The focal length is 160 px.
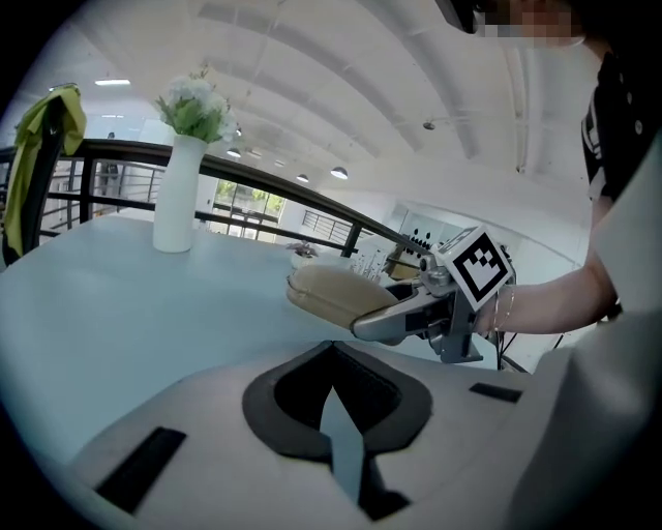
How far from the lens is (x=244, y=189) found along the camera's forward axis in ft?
17.41

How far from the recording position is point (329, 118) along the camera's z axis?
10.889 feet

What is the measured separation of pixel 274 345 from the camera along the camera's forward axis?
176 millimetres

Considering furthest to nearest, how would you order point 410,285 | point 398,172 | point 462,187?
1. point 398,172
2. point 462,187
3. point 410,285

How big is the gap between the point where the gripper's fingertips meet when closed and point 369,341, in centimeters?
6.1

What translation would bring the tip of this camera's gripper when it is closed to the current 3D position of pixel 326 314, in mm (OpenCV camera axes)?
(-14, 5, 64)

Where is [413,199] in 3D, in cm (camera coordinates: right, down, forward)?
(221.2, -175.2, 376.8)

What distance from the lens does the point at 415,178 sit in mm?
3662

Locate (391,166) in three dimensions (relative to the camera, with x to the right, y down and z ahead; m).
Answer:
(1.838, -3.000, 4.153)

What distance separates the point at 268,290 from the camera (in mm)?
284

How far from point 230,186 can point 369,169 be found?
5.32 meters

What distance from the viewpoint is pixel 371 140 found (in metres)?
3.78

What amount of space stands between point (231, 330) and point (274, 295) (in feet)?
0.38

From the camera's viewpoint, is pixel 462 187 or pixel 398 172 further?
pixel 398 172

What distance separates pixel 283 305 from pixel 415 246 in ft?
5.01

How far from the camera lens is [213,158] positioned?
43.8 cm

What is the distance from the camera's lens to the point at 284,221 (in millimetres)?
5826

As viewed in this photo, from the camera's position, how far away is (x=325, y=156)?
5.06m

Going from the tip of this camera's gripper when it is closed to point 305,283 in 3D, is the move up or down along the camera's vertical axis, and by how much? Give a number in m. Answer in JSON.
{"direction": "up", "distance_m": 0.031}

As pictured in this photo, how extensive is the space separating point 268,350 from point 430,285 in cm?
20.8

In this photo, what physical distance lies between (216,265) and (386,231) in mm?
1060

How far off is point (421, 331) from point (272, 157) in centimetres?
704.2

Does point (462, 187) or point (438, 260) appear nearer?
point (438, 260)

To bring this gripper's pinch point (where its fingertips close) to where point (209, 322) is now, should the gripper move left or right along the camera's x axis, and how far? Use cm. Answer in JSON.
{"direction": "left", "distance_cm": 16.1}

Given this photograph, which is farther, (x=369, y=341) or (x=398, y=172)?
(x=398, y=172)

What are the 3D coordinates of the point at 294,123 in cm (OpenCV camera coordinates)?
(-114.0, -430.5, 376.1)

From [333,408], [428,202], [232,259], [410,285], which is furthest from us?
[428,202]
